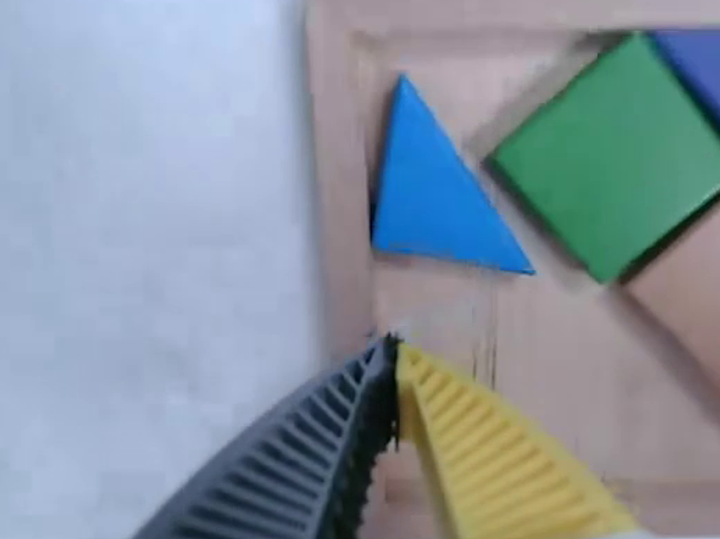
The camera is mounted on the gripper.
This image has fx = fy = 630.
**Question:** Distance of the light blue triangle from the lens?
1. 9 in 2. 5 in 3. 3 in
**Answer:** 2

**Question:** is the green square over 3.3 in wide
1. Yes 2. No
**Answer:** 2

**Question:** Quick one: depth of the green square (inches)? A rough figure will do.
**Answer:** 5 in

